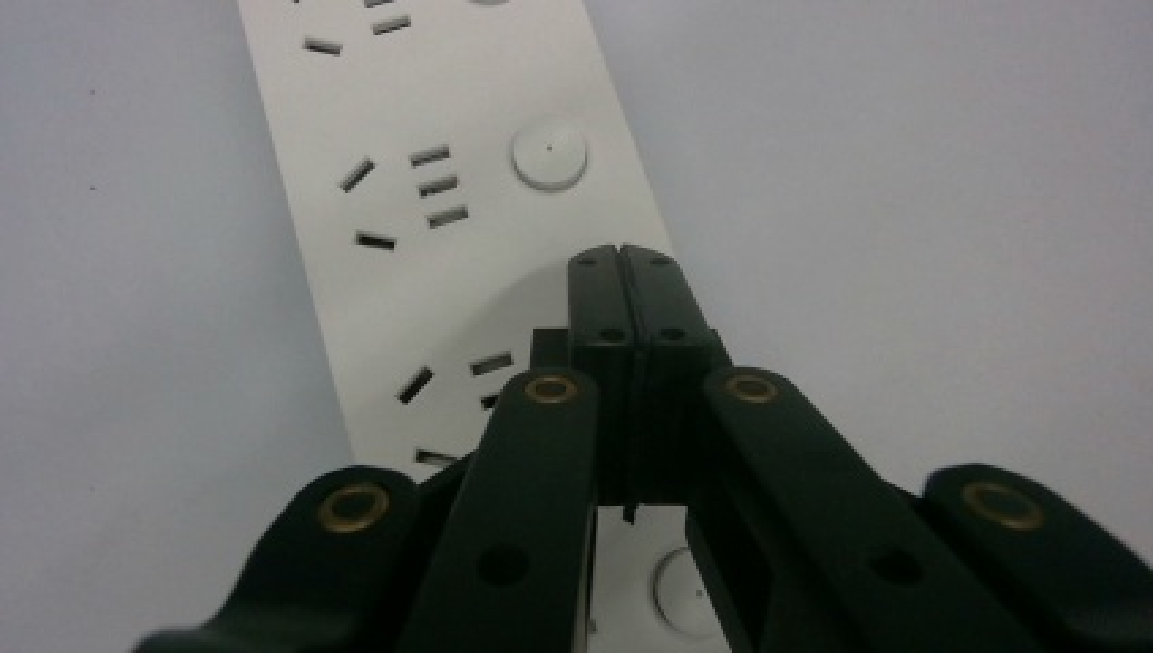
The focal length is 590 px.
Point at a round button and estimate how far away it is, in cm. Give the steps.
Location: (547, 153)
Edges: (512, 156), (586, 156)
Span in the image = 586 - 512 = 74 px
Physical span ≈ 1.4 cm
Depth = focal length × physical span / span in the image = 590 × 1.4 / 74 = 11.2 cm
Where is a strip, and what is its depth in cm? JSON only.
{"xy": [409, 175], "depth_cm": 11.7}
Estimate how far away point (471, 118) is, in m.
0.119
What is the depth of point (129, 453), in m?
0.135
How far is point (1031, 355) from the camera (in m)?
0.143
